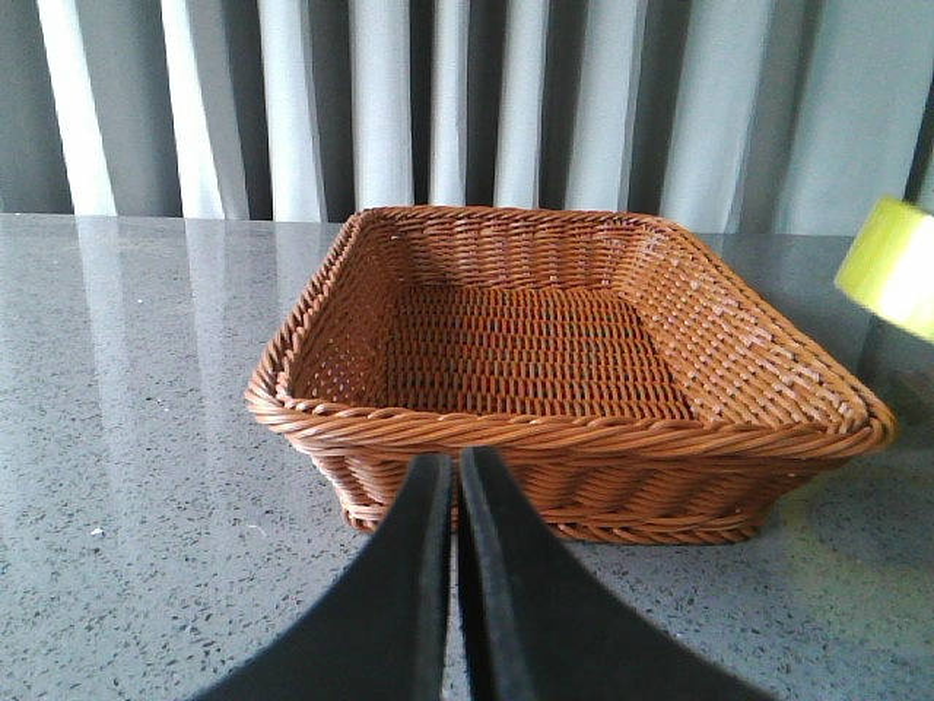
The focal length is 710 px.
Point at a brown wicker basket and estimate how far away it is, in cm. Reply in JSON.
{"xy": [569, 335], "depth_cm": 47.1}
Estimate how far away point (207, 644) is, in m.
0.24
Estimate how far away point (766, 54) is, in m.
0.70
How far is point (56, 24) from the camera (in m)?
0.68
